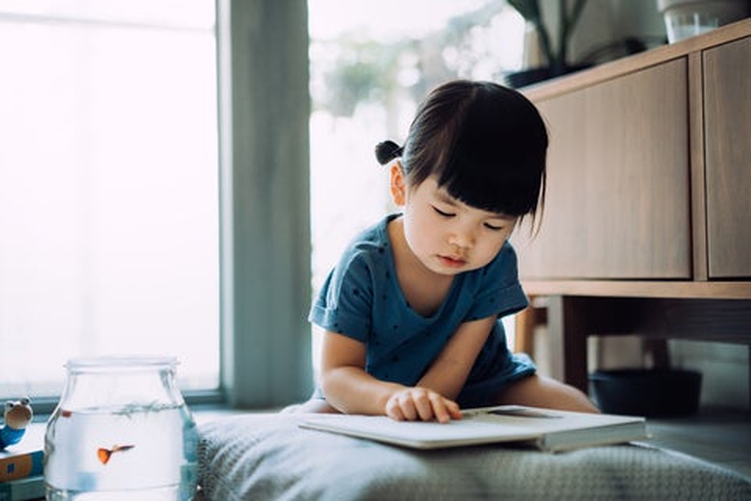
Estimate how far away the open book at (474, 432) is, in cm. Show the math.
Endpoints: (299, 425), (647, 430)
Real size ≈ 33.1 cm
Size in the image = sqrt((647 - 299)^2 + (430 - 425)^2) = 348 px
Focal length ≈ 910 px
Depth = focal length * real size / size in the image = 910 * 33.1 / 348 = 86.6 cm
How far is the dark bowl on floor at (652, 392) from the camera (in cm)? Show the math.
Endpoints: (591, 391), (701, 391)
Real size ≈ 22.7 cm
Size in the image = 701 - 591 = 110 px
Depth = focal length * real size / size in the image = 910 * 22.7 / 110 = 187.8 cm
